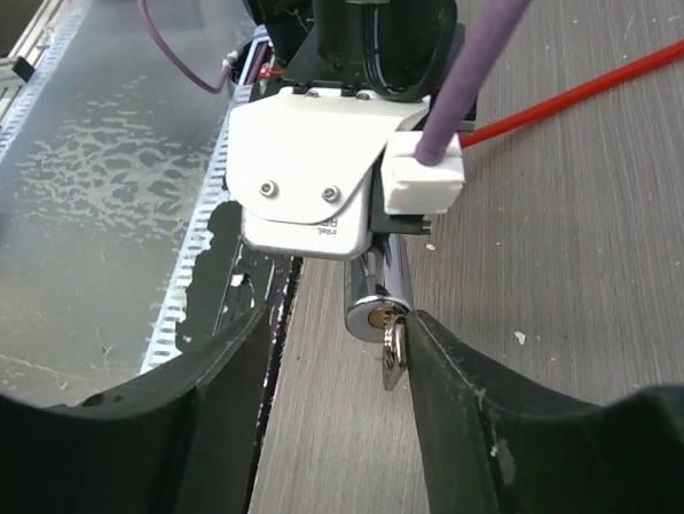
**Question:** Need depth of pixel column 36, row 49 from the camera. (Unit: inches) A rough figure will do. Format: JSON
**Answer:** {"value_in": 29}

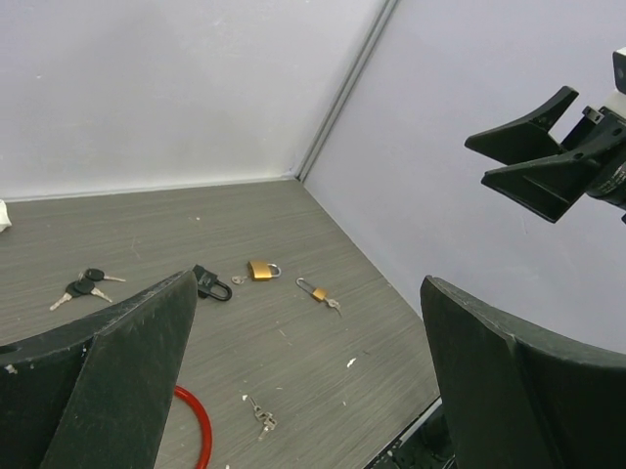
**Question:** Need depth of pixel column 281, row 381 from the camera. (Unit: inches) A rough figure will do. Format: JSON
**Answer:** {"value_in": 26}

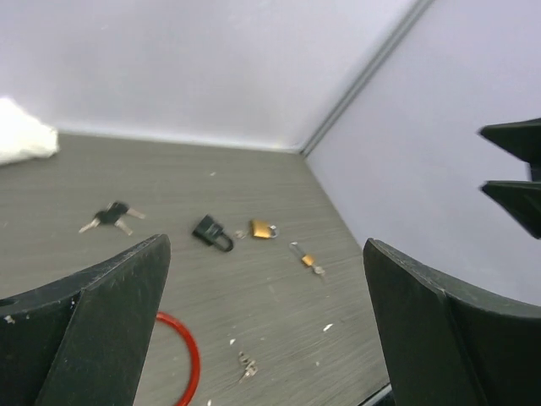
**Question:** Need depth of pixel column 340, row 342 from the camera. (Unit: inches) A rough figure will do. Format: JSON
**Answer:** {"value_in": 28}

